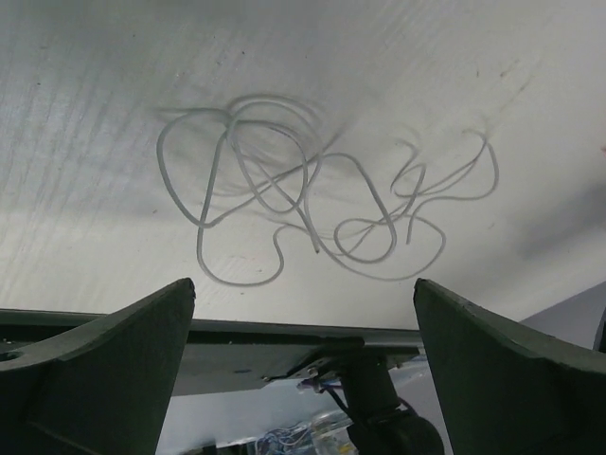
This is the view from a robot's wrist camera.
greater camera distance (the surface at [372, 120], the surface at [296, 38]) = surface at [372, 120]
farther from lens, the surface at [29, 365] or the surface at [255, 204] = surface at [255, 204]
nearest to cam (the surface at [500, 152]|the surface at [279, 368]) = surface at [500, 152]
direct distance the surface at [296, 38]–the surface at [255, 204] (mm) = 80
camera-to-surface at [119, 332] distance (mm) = 90
